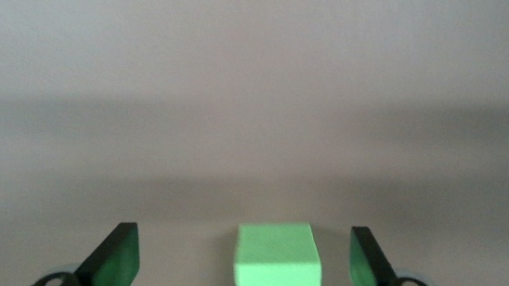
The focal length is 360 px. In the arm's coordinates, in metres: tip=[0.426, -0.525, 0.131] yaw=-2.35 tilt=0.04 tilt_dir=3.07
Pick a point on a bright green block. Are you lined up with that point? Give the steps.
Bright green block: at (278, 270)
Where the gripper would land: (250, 163)
Gap right in the image: about 0.019 m
Gap up in the image: about -0.062 m
Image right, in the arm's axes = (cos(yaw), sin(yaw)) = (cos(-2.35), sin(-2.35)) = (-0.703, -0.711)
Image up, in the arm's axes = (-sin(yaw), cos(yaw)) = (0.711, -0.703)
Move = gap right * image right + gap up * image up = 0.019 * (-0.703, -0.711) + (-0.062) * (0.711, -0.703) = (-0.057, 0.030) m
Goal = tip + move = (0.426, -0.525) + (-0.057, 0.030) = (0.369, -0.495) m
Distance to move = sqrt((-0.057)^2 + 0.030^2) = 0.064 m
Lined up (within 0.02 m)? 0.064 >= 0.02, so no
